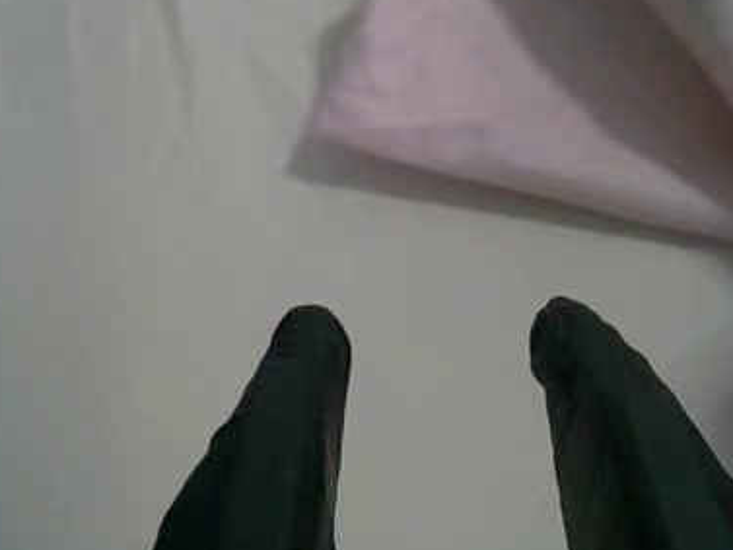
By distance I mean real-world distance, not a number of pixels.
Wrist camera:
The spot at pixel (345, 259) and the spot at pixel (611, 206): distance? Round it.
9 centimeters
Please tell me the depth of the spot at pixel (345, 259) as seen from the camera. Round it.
27 centimeters
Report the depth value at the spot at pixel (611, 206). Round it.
26 centimeters
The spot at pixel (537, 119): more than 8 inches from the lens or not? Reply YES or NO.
YES
